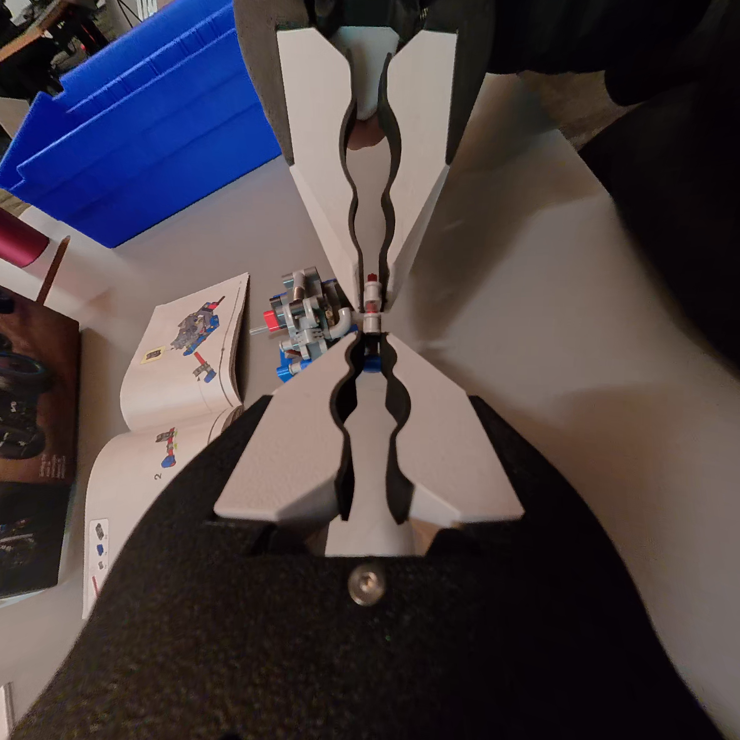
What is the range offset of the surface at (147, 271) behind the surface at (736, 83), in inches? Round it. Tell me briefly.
Approximately 8 inches.
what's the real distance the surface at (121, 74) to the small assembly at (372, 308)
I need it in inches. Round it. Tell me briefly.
Roughly 21 inches in a straight line.
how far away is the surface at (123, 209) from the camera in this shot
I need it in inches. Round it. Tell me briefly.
Maybe 14 inches.
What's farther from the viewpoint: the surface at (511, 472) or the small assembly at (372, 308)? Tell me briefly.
The small assembly at (372, 308), it's more distant.
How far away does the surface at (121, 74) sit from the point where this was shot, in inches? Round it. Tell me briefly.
I'd estimate 15 inches.
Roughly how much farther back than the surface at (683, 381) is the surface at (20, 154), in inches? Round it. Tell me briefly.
Around 7 inches, I think.
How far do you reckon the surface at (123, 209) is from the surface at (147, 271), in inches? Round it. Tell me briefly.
Around 3 inches, point to point.
